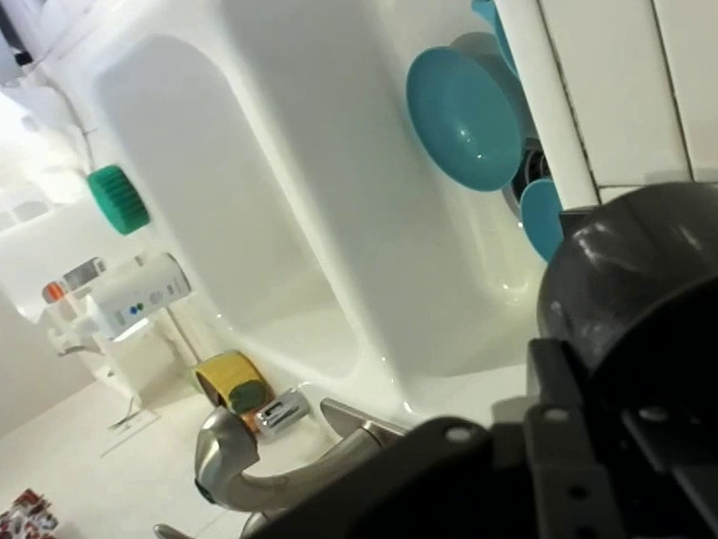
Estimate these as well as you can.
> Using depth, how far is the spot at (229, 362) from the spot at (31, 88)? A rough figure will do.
around 21 inches
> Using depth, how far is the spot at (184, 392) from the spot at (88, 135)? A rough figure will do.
around 18 inches
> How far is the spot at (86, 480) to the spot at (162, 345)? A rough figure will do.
around 12 inches
